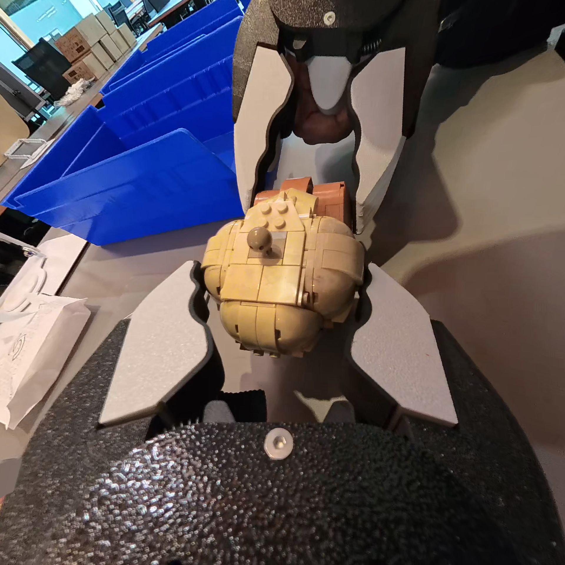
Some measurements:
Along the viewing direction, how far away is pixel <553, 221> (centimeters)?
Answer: 14.5 cm
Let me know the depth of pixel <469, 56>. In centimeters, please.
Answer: 22.4 cm
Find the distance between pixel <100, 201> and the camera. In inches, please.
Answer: 10.0 in
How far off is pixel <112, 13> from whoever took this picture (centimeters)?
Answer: 404.5 cm
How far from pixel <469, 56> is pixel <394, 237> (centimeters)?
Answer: 20.6 cm
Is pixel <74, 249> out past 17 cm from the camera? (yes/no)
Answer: Yes
